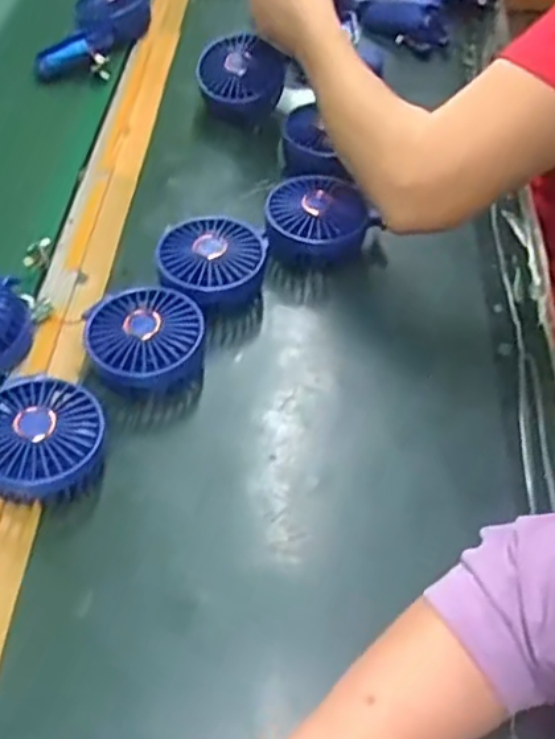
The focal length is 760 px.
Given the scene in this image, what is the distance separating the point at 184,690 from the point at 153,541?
10.0 centimetres

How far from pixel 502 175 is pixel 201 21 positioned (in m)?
0.553

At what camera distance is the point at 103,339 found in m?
0.556

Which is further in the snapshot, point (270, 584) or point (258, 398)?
point (258, 398)

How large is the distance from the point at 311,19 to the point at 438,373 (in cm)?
30.6

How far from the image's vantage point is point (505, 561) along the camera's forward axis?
1.279ft

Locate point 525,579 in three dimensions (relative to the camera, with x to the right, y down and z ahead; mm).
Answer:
(123, 104, 371)

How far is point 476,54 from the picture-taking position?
85.9 centimetres

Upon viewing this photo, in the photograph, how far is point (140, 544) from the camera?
19.75 inches

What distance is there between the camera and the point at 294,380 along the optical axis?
0.585 m

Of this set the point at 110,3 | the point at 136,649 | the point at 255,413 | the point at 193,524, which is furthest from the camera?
the point at 110,3

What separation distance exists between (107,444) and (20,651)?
152 mm

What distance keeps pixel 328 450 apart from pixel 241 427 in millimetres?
66

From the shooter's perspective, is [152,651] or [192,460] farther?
[192,460]

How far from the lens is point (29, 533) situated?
49.2 cm

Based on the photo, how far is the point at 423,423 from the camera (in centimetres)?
56.2

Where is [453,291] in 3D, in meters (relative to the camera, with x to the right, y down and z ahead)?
(0.148, -0.065, 0.642)

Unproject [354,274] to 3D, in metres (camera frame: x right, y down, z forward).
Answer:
(0.066, -0.081, 0.654)

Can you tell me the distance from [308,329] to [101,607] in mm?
270

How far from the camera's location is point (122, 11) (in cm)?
86.6

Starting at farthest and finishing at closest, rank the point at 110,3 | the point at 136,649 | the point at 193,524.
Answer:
the point at 110,3 → the point at 193,524 → the point at 136,649

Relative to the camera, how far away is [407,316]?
2.054 ft
